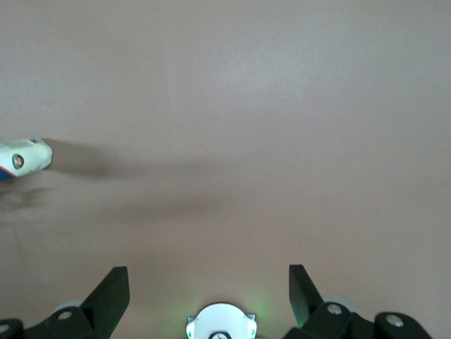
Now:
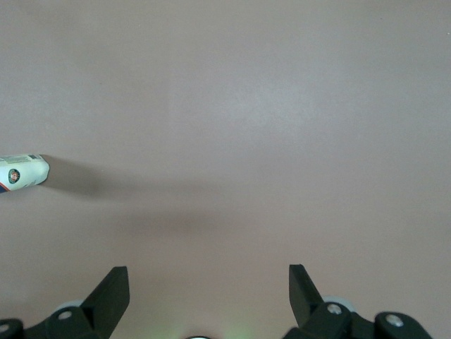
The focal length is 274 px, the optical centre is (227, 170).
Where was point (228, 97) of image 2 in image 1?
[227, 60]
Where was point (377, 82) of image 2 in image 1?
[385, 28]
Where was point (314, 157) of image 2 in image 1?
[322, 116]
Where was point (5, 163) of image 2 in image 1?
[7, 149]
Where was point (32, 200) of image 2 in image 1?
[40, 185]
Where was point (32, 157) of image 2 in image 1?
[34, 141]
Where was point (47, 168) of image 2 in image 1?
[50, 152]
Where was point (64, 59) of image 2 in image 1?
[51, 35]
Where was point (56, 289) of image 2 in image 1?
[76, 269]
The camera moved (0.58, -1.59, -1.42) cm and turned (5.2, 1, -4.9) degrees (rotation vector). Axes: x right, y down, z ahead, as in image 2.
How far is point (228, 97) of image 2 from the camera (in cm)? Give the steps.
In image 1: (227, 60)
Lens distortion: small
Corrected for the turn = (227, 60) rotated by (-5.2, -1, 4.9) degrees = (230, 88)
Disparity in y = 88 - 97 = -9 px, too small to triangulate
Depth ~ 62.4 cm
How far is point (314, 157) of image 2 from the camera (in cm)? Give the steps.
In image 1: (322, 116)
Lens distortion: small
Corrected for the turn = (322, 116) rotated by (-5.2, -1, 4.9) degrees = (319, 150)
Disparity in y = 150 - 157 = -7 px, too small to triangulate
Depth ~ 64.2 cm
